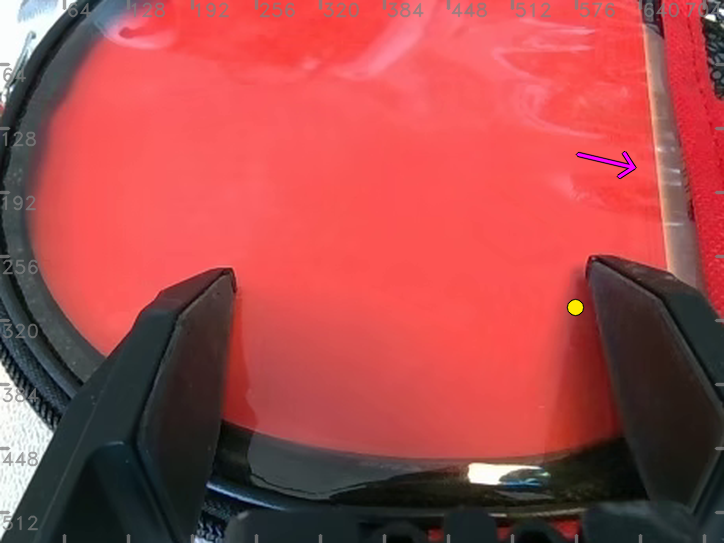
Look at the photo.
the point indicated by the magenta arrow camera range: 13.9 cm
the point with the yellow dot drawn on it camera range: 12.1 cm
